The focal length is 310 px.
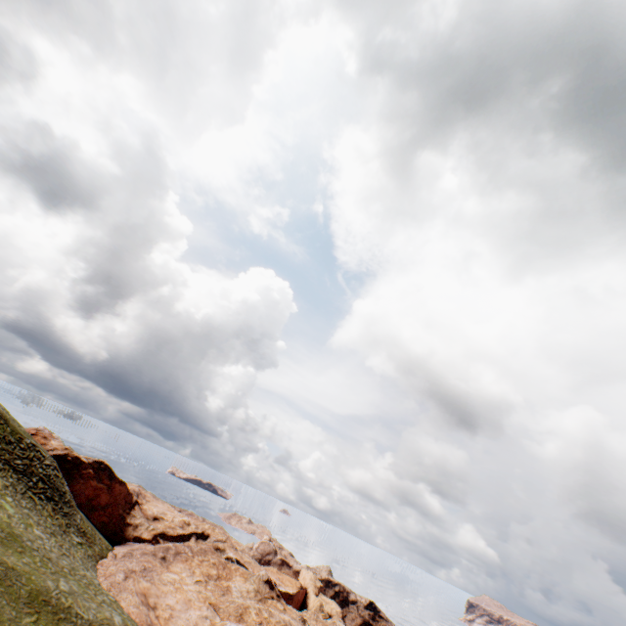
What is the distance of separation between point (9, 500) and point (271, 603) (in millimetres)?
41197

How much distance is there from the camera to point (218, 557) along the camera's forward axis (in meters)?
55.3

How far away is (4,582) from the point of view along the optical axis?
18500mm

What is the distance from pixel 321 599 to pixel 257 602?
34.0 meters

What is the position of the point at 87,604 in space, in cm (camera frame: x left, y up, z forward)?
(1654, -2143, 2297)

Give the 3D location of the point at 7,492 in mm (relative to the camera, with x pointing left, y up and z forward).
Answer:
(30441, -17875, 31172)

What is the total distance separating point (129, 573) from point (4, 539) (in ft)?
53.5

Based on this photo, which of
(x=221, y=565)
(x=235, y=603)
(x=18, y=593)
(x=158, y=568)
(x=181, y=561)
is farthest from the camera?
(x=221, y=565)

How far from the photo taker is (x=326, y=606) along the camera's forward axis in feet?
233

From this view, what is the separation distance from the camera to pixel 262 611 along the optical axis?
39125mm

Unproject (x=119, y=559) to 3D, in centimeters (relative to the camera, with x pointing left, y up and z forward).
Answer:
(2295, -2934, 3719)

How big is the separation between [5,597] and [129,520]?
47.1m

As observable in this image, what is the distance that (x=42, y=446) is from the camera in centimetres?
4491

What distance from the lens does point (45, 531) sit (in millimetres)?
30453

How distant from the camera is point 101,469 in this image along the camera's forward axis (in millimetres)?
52250

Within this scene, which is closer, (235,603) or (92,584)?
(92,584)

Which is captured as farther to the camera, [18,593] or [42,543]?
[42,543]

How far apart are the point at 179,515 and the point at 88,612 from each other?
63089 millimetres

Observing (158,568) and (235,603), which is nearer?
(158,568)

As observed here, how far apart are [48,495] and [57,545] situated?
25.7 ft

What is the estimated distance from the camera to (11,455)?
34.9m

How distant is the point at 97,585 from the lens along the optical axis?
95.8 feet

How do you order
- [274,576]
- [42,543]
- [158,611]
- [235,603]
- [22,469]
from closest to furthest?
[42,543]
[158,611]
[22,469]
[235,603]
[274,576]
